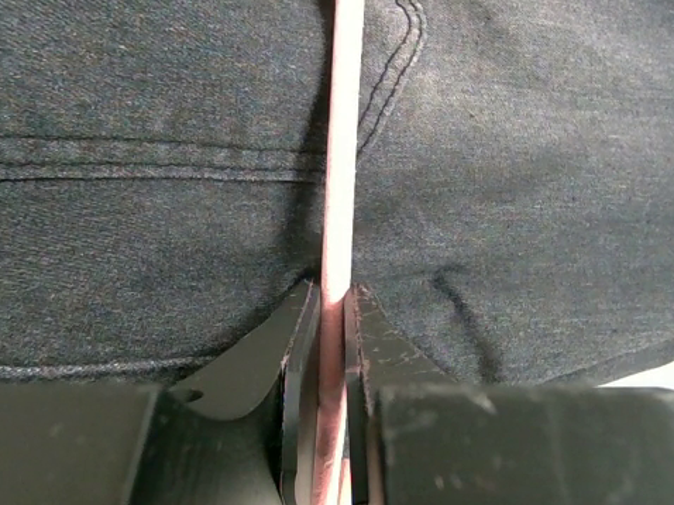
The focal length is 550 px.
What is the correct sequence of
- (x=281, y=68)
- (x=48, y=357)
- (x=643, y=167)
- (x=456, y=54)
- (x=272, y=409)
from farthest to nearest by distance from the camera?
1. (x=643, y=167)
2. (x=456, y=54)
3. (x=281, y=68)
4. (x=48, y=357)
5. (x=272, y=409)

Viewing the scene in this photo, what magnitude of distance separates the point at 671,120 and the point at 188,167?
20.9cm

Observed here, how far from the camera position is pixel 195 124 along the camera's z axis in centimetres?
12.4

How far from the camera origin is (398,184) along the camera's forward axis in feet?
0.53

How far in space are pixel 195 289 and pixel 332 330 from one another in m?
0.03

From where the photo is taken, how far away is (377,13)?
0.525 feet

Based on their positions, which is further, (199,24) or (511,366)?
(511,366)

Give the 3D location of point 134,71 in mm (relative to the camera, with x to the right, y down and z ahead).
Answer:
(-43, -39, 117)

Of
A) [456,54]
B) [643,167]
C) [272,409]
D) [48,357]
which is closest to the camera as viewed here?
[272,409]

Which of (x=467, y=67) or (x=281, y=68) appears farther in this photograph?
(x=467, y=67)

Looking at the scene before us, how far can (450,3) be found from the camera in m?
0.17

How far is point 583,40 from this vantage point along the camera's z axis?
0.666ft

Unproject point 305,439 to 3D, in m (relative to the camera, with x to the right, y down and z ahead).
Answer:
(-0.005, 0.032, 0.095)

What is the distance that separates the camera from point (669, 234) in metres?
0.23

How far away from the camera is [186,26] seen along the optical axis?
0.12m

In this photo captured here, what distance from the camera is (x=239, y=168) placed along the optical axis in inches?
5.15

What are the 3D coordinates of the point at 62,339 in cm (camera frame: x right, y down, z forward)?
(-5.4, 1.7, 11.1)

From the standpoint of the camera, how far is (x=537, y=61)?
0.627 ft

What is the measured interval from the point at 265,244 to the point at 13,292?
54 mm

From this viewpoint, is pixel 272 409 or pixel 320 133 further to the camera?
pixel 320 133

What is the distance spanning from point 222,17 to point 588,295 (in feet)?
0.52

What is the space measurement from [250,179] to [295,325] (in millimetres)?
42
